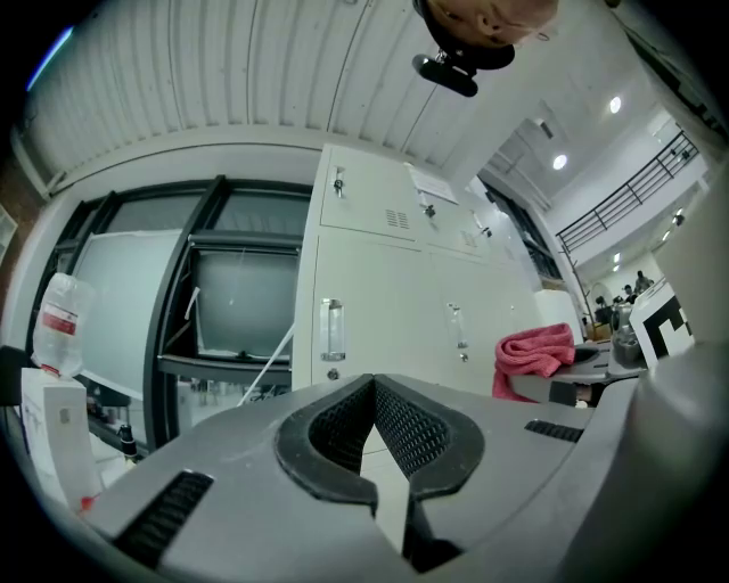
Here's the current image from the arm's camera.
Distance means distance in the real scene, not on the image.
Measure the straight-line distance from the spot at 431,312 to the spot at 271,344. Somewhere around 1121 mm.
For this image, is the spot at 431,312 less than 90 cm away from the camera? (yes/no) Yes.
